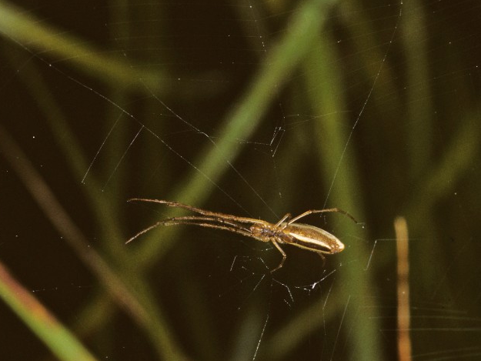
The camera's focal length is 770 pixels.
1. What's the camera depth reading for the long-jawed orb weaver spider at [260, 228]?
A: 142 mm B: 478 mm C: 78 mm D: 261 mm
C
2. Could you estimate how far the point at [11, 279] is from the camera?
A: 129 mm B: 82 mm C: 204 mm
B
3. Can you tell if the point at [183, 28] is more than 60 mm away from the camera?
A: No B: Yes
B
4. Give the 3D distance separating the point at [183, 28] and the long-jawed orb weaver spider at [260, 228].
24 mm
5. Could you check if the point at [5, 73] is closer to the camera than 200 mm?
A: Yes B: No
A
